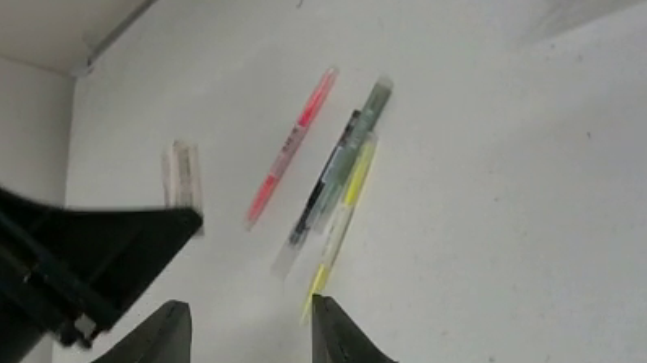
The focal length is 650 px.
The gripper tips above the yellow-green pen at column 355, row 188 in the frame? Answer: No.
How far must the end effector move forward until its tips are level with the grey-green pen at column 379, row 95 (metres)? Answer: 0.279m.
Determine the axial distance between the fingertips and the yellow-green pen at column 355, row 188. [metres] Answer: 0.233m.
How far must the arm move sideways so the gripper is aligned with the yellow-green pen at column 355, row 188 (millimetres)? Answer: 64mm to the right.
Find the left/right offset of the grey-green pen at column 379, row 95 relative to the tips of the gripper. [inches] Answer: 3.2in to the right.
